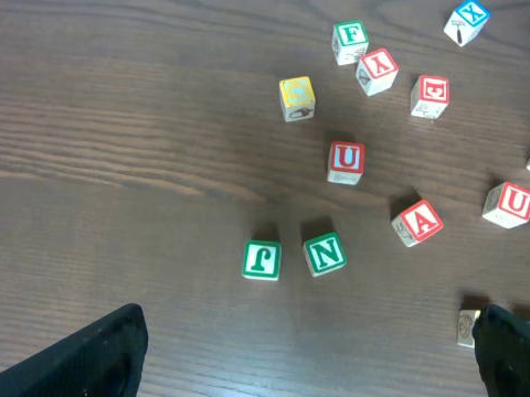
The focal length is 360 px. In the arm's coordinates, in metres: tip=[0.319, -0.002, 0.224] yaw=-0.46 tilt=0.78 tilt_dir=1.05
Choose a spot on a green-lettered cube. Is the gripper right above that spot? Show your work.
Green-lettered cube: at (262, 254)
Where the gripper would land: (288, 320)
Gap right in the picture ≈ -0.024 m
Gap up in the picture ≈ 0.053 m
Picture right, in the arm's axes = (cos(yaw), sin(yaw)) = (cos(-0.46), sin(-0.46)) = (0.896, -0.444)
Picture up, in the arm's axes = (-sin(yaw), cos(yaw)) = (0.444, 0.896)
Move = gap right * picture right + gap up * picture up = -0.024 * (0.896, -0.444) + 0.053 * (0.444, 0.896) = (0.002, 0.058) m
Goal = tip + move = (0.319, -0.002) + (0.002, 0.058) = (0.321, 0.056) m
Distance to move = sqrt(0.002^2 + 0.058^2) = 0.058 m
Lined up (within 0.02 m)? 0.058 >= 0.02, so no
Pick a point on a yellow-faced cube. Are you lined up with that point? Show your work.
Yellow-faced cube: at (296, 87)
Where the gripper would land: (288, 320)
Gap right in the picture ≈ 0.000 m
Gap up in the picture ≈ 0.216 m
Picture right, in the arm's axes = (cos(yaw), sin(yaw)) = (cos(-0.46), sin(-0.46)) = (0.896, -0.444)
Picture up, in the arm's axes = (-sin(yaw), cos(yaw)) = (0.444, 0.896)
Move = gap right * picture right + gap up * picture up = 0.000 * (0.896, -0.444) + 0.216 * (0.444, 0.896) = (0.096, 0.194) m
Goal = tip + move = (0.319, -0.002) + (0.096, 0.194) = (0.415, 0.192) m
Distance to move = sqrt(0.096^2 + 0.194^2) = 0.216 m
Lined up (within 0.02 m)? 0.216 >= 0.02, so no
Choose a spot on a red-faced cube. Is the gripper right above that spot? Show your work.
Red-faced cube: at (416, 224)
Where the gripper would land: (288, 320)
Gap right in the picture ≈ 0.110 m
Gap up in the picture ≈ 0.082 m
Picture right, in the arm's axes = (cos(yaw), sin(yaw)) = (cos(-0.46), sin(-0.46)) = (0.896, -0.444)
Picture up, in the arm's axes = (-sin(yaw), cos(yaw)) = (0.444, 0.896)
Move = gap right * picture right + gap up * picture up = 0.110 * (0.896, -0.444) + 0.082 * (0.444, 0.896) = (0.135, 0.025) m
Goal = tip + move = (0.319, -0.002) + (0.135, 0.025) = (0.454, 0.023) m
Distance to move = sqrt(0.135^2 + 0.025^2) = 0.137 m
Lined up (within 0.02 m)? 0.137 >= 0.02, so no
